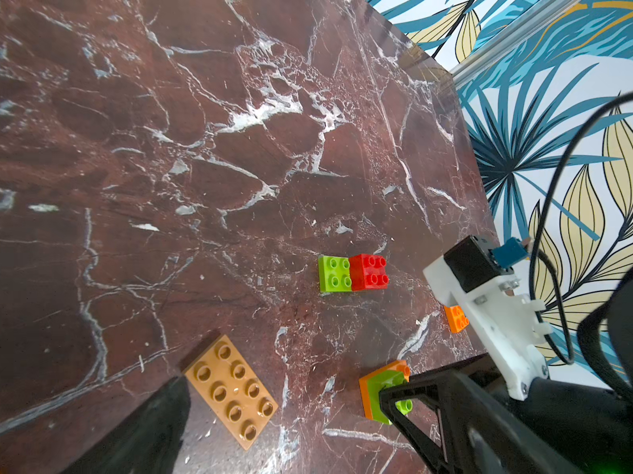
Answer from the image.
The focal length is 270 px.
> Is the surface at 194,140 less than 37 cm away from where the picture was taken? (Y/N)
Y
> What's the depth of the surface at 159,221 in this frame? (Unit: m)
It's roughly 0.183 m from the lens.
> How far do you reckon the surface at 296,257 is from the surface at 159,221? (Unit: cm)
The distance is about 11.3 cm.
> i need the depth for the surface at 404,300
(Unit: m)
I'd say 0.325 m.
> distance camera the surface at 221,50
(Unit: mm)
Looks like 251 mm.
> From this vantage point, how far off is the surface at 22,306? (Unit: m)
It's 0.135 m away.
